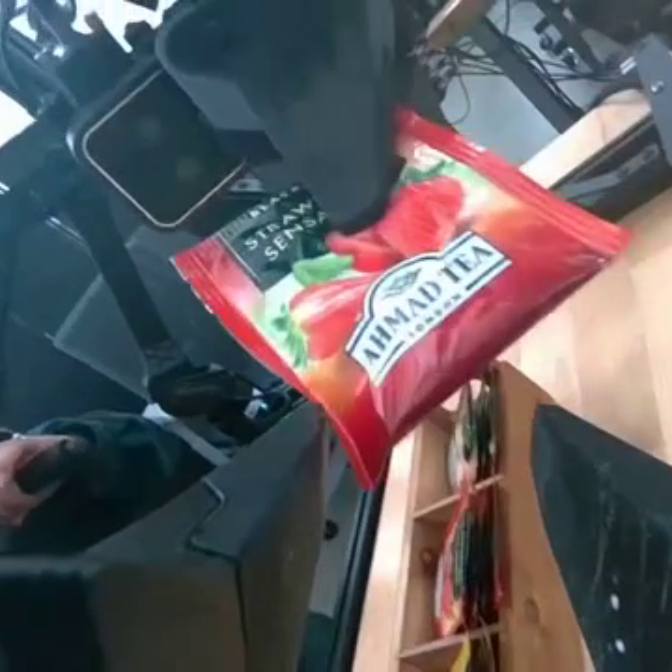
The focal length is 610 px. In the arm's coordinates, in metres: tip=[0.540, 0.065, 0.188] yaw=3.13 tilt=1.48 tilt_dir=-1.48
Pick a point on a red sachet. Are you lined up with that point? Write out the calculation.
Red sachet: at (413, 297)
Where the gripper would land if lowered straight down: (441, 437)
Error right in the picture ≈ 0.012 m (measured parallel to the ground, though from here the point appears left of the landing spot)
Error up in the picture ≈ 0.017 m
Picture right, in the arm's axes = (cos(yaw), sin(yaw)) = (cos(3.13), sin(3.13)) = (-1.000, 0.012)
Picture up, in the arm's axes = (-sin(yaw), cos(yaw)) = (-0.012, -1.000)
Move = error right * picture right + error up * picture up = 0.012 * (-1.000, 0.012) + 0.017 * (-0.012, -1.000) = (-0.012, -0.017) m
New position = tip + move = (0.540, 0.065) + (-0.012, -0.017) = (0.528, 0.048) m
Distance to move = sqrt((-0.012)^2 + (-0.017)^2) = 0.021 m
Lined up (within 0.02 m)? 0.021 >= 0.02, so no
